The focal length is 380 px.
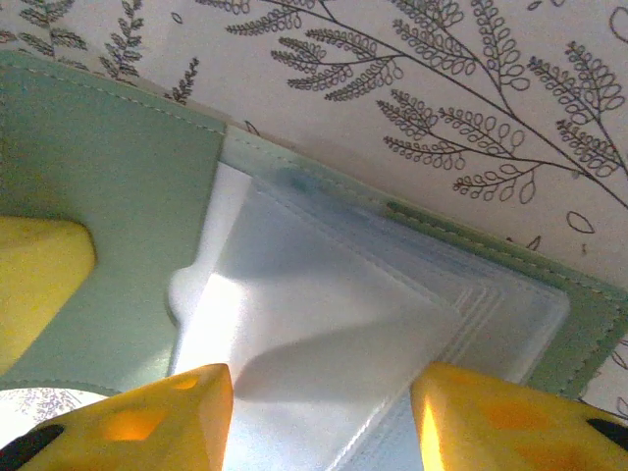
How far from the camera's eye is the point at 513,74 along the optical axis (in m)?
0.075

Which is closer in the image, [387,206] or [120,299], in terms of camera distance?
[387,206]

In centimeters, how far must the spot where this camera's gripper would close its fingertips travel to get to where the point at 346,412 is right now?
1.4

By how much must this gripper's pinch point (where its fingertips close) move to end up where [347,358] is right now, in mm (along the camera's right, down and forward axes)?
(7, -5, 2)

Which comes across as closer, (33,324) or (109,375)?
(33,324)

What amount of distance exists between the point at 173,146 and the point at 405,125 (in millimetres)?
59

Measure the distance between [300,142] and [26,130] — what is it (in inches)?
2.96

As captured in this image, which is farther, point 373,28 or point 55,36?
point 55,36

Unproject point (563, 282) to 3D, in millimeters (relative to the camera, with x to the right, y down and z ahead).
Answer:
(55, 10, 85)

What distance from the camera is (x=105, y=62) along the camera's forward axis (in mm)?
99

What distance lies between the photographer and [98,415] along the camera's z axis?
6.7cm

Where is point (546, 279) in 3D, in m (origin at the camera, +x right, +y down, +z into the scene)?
(0.051, 0.010, 0.085)

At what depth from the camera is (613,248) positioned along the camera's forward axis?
0.080 metres

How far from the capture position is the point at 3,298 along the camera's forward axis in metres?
0.087

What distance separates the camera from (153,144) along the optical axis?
3.96 inches

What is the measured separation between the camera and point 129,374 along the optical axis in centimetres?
13.0

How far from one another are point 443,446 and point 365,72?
78 millimetres

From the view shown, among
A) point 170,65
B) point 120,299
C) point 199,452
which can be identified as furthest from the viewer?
point 120,299

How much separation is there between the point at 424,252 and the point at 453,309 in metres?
0.014

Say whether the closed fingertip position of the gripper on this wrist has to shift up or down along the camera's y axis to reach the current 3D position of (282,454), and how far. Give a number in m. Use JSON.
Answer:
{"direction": "down", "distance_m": 0.027}

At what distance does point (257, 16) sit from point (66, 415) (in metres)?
0.089

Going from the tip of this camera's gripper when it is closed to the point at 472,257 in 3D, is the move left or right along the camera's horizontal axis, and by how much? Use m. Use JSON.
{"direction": "right", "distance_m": 0.034}

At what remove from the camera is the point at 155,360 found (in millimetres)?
126

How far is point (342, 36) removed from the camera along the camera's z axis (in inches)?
3.21

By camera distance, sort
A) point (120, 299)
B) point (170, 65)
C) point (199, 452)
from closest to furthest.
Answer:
point (199, 452), point (170, 65), point (120, 299)

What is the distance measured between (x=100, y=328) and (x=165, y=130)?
0.231 feet

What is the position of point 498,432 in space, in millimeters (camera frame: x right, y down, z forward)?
(29, 31, 60)
